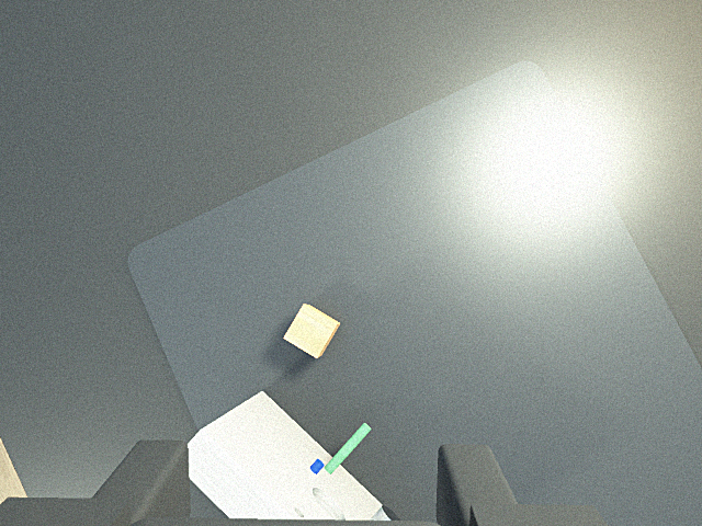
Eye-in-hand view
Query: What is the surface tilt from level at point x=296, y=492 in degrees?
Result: about 90 degrees
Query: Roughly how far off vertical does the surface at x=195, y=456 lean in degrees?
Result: about 90 degrees
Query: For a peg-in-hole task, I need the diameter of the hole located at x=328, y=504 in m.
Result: about 0.032 m
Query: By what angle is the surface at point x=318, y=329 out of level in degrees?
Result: about 0 degrees
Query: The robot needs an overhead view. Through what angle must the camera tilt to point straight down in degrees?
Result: about 6 degrees
